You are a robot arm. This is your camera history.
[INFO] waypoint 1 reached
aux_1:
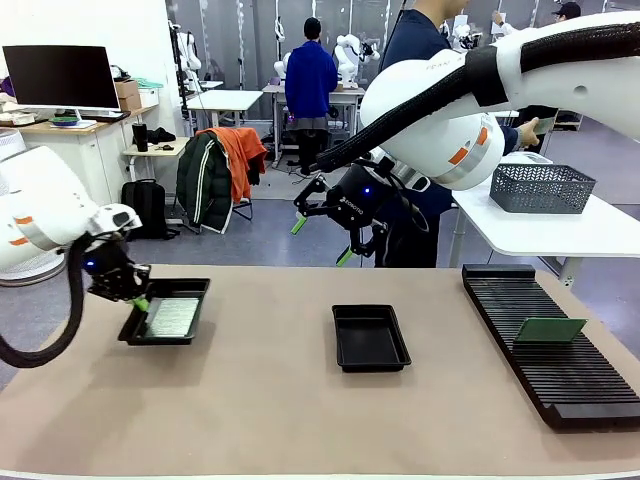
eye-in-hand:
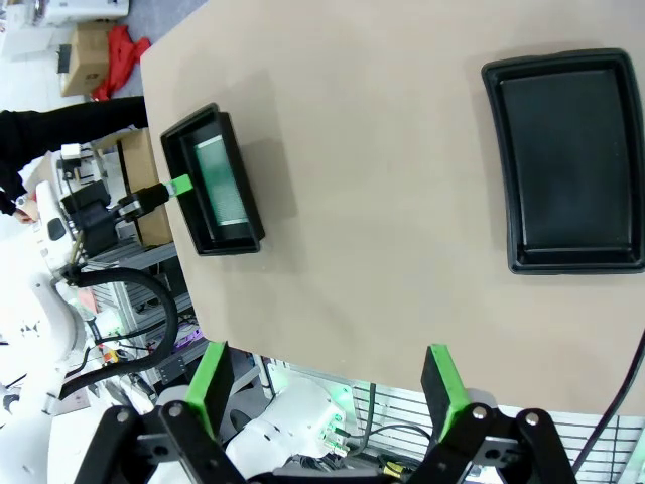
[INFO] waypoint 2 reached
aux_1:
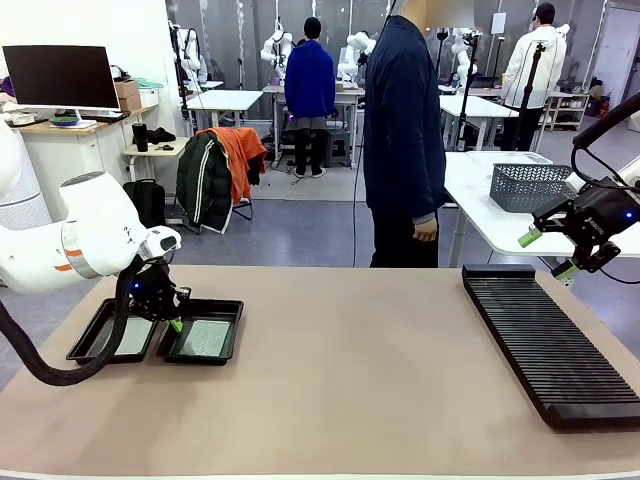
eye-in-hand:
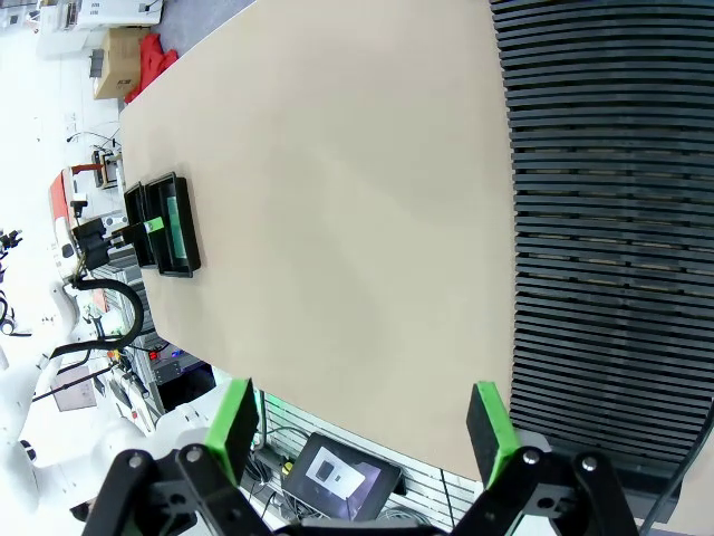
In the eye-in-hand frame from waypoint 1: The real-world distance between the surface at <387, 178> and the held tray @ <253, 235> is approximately 18.2 centimeters.
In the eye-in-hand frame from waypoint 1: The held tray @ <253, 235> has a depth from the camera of 45.1 centimeters.
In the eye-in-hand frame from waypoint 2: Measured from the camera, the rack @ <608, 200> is 23.4 centimeters away.
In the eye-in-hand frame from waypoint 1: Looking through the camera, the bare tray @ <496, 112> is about 26.7 centimeters away.
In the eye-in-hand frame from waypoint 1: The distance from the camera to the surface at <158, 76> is 55.2 centimeters.
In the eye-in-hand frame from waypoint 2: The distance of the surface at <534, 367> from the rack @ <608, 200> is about 14.8 centimeters.
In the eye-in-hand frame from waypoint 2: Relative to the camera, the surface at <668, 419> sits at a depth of 22.9 centimeters.
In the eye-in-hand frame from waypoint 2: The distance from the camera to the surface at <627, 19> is 18.1 centimeters.
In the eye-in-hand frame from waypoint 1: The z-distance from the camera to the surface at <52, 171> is 111.4 centimeters.
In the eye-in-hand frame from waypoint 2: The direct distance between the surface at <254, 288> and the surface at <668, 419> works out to 54.2 centimeters.
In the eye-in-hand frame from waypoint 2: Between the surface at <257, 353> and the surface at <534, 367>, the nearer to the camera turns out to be the surface at <534, 367>.
